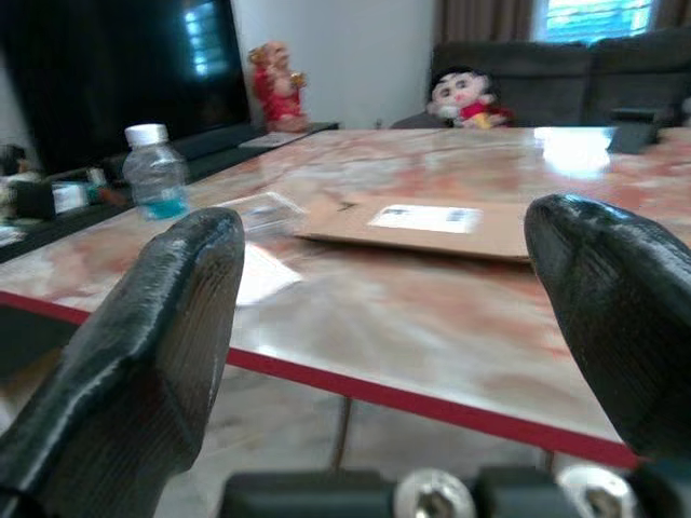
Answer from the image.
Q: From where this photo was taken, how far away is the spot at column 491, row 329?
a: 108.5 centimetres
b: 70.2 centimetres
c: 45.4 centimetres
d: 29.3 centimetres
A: d
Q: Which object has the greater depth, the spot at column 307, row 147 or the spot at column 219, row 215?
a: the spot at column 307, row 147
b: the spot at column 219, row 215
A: a
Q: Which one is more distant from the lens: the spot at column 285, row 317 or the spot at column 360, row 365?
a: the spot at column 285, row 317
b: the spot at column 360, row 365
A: a
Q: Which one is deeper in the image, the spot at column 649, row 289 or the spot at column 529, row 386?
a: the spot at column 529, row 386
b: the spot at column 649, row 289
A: a
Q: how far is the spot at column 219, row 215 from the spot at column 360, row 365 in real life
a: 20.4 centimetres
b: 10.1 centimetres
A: a
